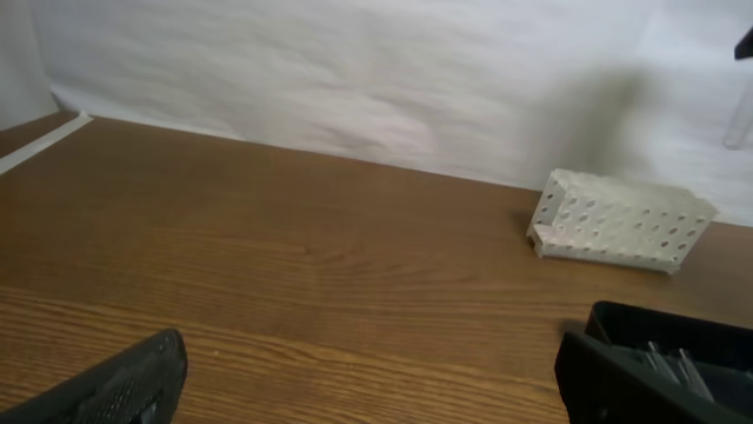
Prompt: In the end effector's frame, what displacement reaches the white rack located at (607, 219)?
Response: right by 10.5 inches; down by 5.0 inches; forward by 12.9 inches

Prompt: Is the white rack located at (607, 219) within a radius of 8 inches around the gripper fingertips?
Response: nope

